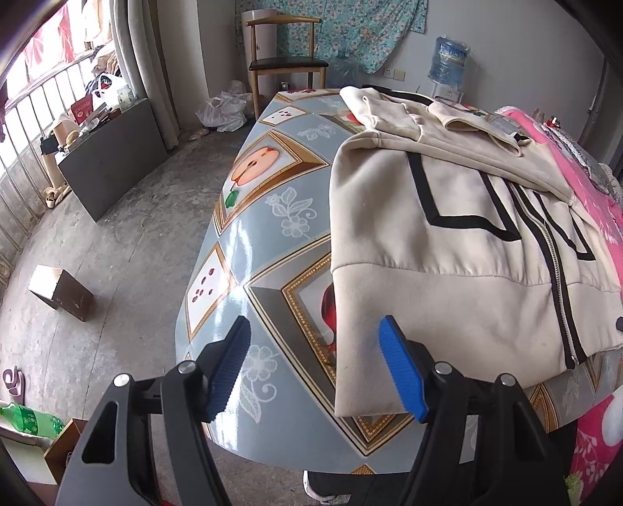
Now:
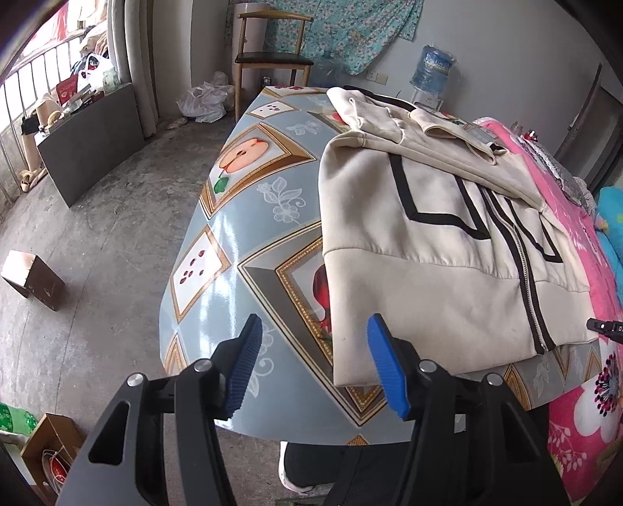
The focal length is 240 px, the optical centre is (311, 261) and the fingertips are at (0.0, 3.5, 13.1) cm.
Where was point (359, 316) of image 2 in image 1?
[368, 341]
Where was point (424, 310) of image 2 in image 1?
[443, 330]
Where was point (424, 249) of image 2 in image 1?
[446, 258]
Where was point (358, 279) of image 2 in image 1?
[368, 298]
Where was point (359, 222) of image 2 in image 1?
[372, 233]
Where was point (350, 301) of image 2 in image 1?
[359, 325]
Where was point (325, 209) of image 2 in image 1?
[334, 220]
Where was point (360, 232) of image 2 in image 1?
[371, 245]
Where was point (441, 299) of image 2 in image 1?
[463, 315]
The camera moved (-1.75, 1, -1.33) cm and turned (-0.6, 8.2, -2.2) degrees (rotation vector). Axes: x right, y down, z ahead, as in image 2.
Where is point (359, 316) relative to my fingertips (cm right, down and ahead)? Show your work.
Match in image 1: (368, 341)
Lens distortion: small
Corrected for the turn = (368, 341) rotated by (0.6, -8.2, 2.2) degrees = (330, 338)
Parallax in x = 330 − 359 = -29 px
Pixels from centre = 330 − 311 = 19 px
Depth = (focal length × move right − pixels from centre × move ahead) / parallax = (240 × (-1.75) − 19 × (-1.33)) / (-29) = (-420 − (-25.27)) / (-29) = -394.73 / (-29) = 13.6 cm
Right of the camera = (x − centre x) × depth / focal length = (359 − 311) × 13.6 / 240 = 2.7 cm
Down from the camera = (y − centre y) × depth / focal length = (316 − 261) × 13.6 / 240 = 3.1 cm
Offset = (right, down, depth) − fingertips = (2.7, 3.1, 13.6) − (0.0, 3.5, 13.1) = (2.7, -0.4, 0.5) cm
Between the fingers? maybe
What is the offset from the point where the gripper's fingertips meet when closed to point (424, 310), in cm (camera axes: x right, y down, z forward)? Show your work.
Match in image 1: (443, 330)
Lens distortion: too large to triangulate
Estimated depth ≈ 15.1 cm
Right of the camera ≈ 7.9 cm
Down from the camera ≈ 3.4 cm
Offset = (right, down, depth) − fingertips = (7.9, 3.4, 15.1) − (0.0, 3.5, 13.1) = (7.9, -0.1, 2.0) cm
Between the fingers? no
